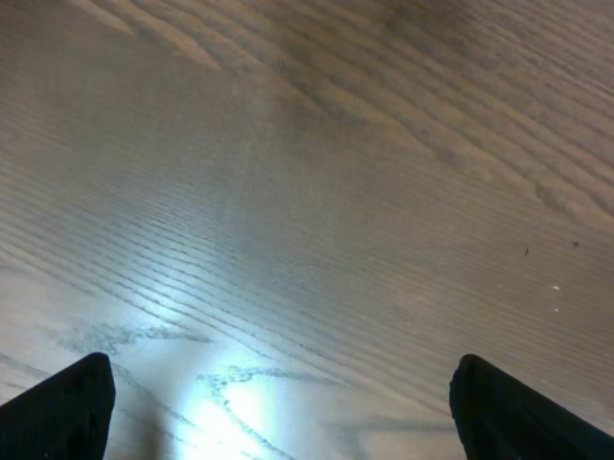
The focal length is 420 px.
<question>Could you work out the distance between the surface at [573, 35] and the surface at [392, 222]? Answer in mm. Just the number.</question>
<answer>180</answer>
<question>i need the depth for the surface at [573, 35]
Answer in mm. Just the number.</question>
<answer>299</answer>
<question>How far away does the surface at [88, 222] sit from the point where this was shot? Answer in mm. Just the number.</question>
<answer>283</answer>
